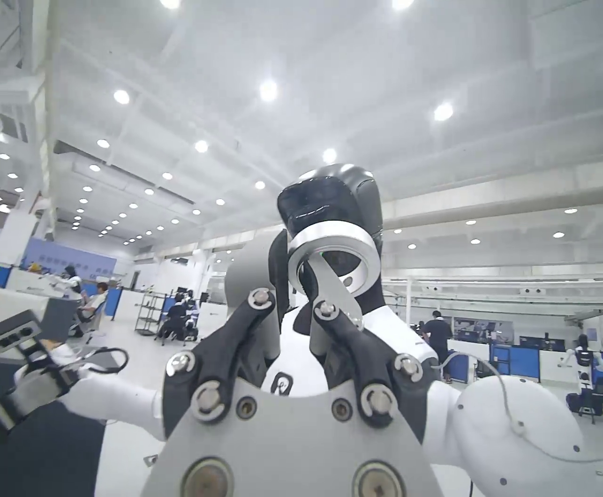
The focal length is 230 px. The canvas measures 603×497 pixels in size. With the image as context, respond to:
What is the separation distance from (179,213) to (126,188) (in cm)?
162.5

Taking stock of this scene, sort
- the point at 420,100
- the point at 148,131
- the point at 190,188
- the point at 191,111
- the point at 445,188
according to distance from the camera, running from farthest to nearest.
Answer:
the point at 190,188
the point at 445,188
the point at 148,131
the point at 191,111
the point at 420,100

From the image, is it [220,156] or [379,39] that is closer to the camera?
[379,39]

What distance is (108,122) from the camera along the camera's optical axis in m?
4.864

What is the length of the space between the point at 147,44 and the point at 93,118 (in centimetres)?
254.5

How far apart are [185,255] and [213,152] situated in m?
3.640

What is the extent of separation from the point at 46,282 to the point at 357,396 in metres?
5.177

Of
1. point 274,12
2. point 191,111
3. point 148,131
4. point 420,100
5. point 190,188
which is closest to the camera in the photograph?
point 274,12

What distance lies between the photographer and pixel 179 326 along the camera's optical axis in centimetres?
535.4

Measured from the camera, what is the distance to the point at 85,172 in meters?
6.077

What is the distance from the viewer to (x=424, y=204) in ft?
18.903

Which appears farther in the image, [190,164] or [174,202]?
[174,202]

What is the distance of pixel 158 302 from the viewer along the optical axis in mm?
5834

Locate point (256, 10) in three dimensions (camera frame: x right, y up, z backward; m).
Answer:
(-0.542, 3.499, -3.026)

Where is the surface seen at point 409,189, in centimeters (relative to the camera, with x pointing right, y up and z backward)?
(297.1, 158.2, -572.9)

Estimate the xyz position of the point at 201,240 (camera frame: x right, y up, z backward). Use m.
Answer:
(-3.266, 0.376, -7.968)

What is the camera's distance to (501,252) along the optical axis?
6300 millimetres

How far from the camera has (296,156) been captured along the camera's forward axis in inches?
209.72

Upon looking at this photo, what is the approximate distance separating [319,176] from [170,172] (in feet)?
23.415

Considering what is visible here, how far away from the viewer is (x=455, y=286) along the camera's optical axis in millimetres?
7110

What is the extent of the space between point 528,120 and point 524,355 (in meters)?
4.628

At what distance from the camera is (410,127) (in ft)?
14.063

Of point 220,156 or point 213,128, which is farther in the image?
point 220,156
